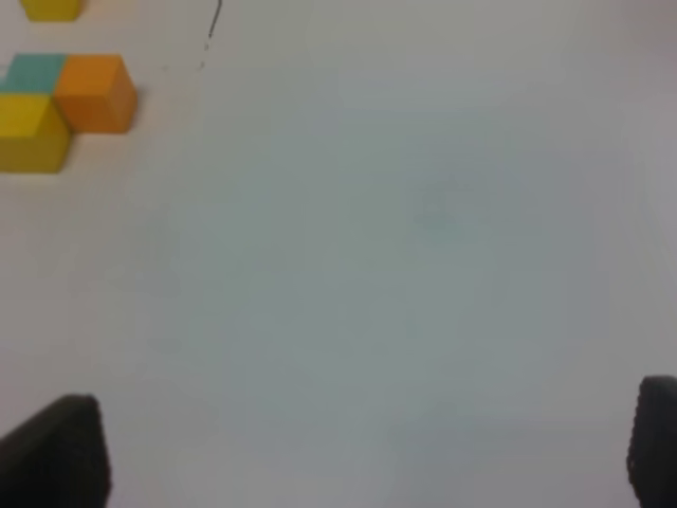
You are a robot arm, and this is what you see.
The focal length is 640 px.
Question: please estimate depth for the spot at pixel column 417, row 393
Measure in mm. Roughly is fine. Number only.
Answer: 353

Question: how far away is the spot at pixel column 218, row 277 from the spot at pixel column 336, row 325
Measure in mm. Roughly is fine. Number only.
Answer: 79

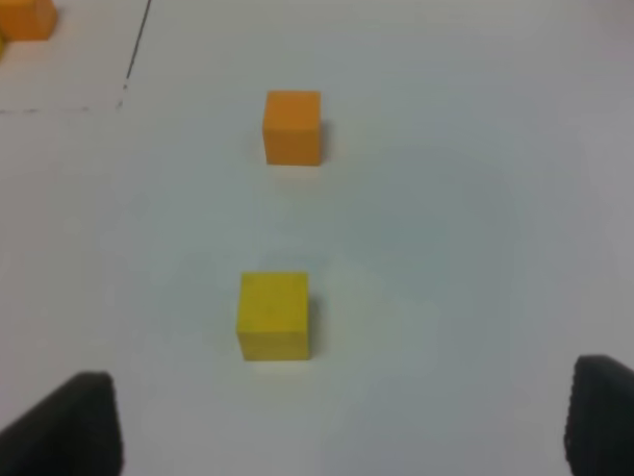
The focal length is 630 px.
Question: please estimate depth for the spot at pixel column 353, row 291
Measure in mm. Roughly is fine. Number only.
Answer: 404

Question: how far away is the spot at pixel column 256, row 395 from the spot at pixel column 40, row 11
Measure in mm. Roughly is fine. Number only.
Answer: 371

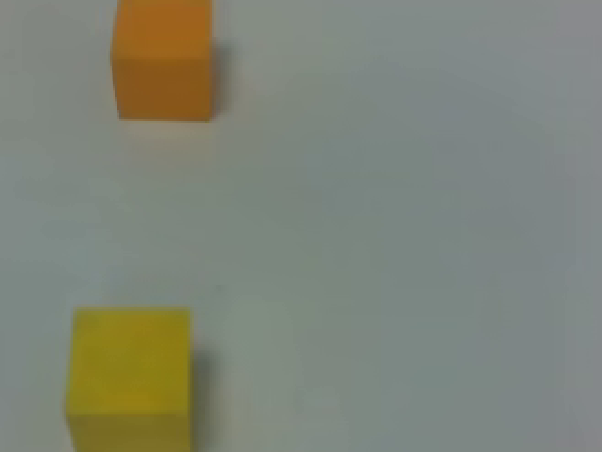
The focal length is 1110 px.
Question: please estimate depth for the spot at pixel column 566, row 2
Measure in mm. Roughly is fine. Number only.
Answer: 534

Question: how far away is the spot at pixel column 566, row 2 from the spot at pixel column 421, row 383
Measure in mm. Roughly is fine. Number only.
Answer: 224

